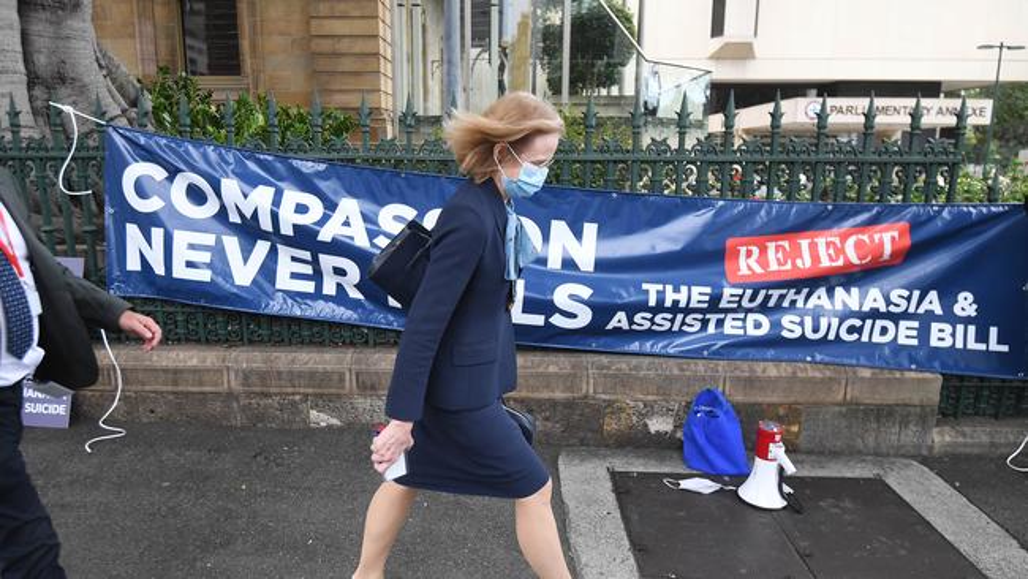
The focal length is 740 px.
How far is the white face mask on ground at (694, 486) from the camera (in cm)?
389.5
